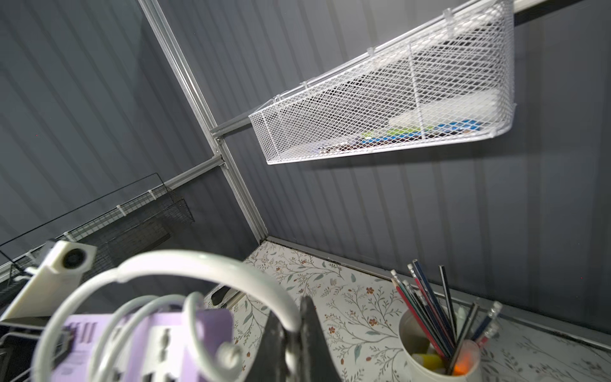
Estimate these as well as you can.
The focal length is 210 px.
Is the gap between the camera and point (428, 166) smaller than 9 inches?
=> No
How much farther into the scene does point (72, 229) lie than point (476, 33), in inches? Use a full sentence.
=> The camera's distance to point (72, 229) is greater than its distance to point (476, 33) by 14.3 inches.
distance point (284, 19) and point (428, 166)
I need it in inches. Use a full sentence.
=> The distance from point (284, 19) to point (428, 166) is 15.0 inches.
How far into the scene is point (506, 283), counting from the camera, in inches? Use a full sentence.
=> The range from the camera to point (506, 283) is 14.9 inches.
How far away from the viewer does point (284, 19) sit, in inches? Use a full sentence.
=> Seen from the camera, point (284, 19) lies at a depth of 16.8 inches.
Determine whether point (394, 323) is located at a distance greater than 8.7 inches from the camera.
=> Yes
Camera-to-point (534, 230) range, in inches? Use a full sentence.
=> From the viewpoint of this photo, point (534, 230) is 12.5 inches away.
